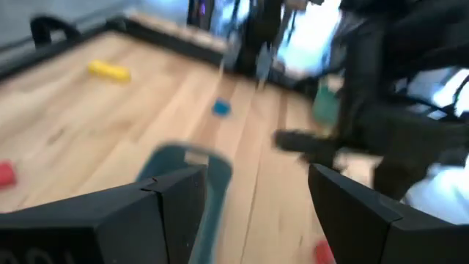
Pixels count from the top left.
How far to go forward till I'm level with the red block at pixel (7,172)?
14.6 cm from the fingertips.

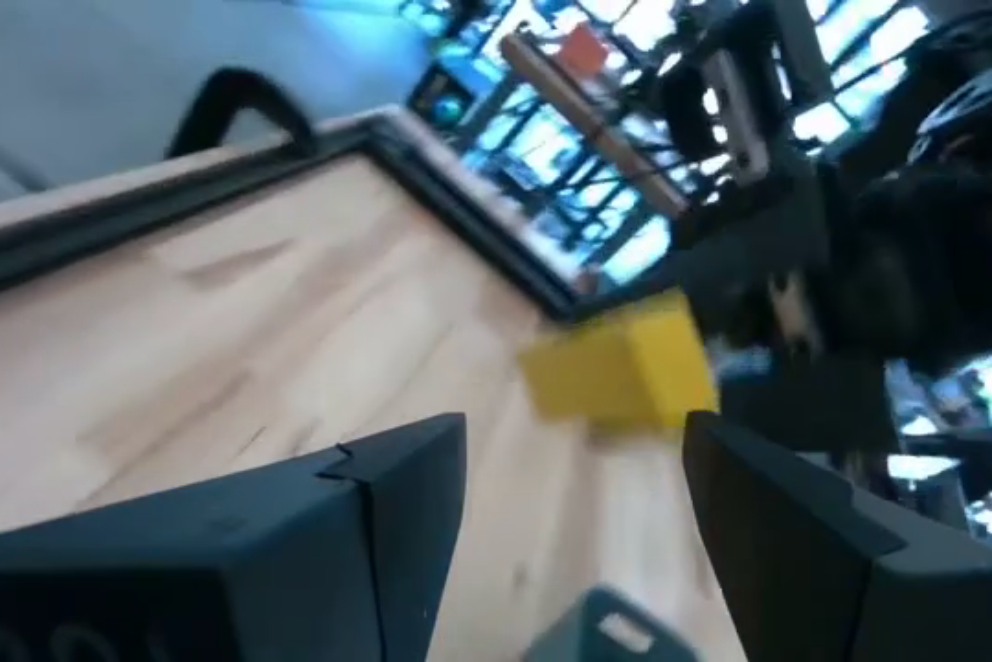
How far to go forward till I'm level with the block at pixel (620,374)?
3.7 cm from the fingertips.

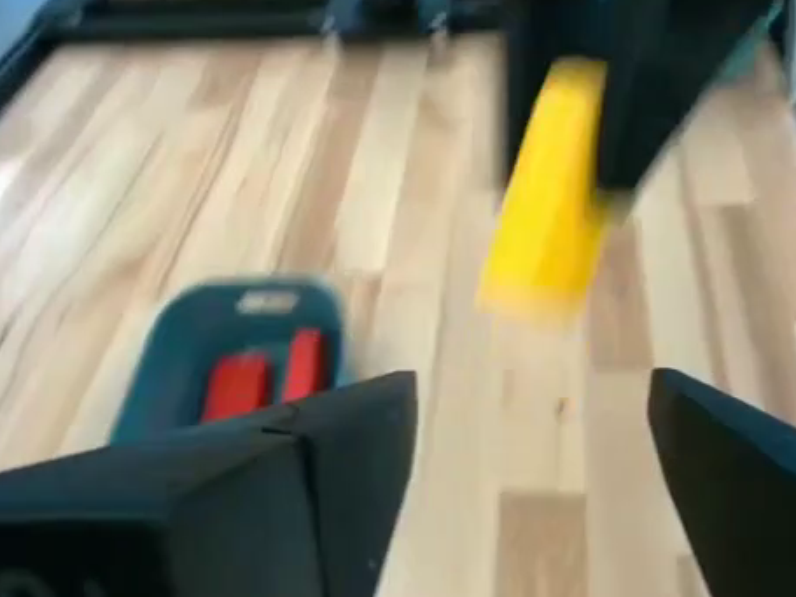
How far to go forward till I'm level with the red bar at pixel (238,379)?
20.1 cm from the fingertips.

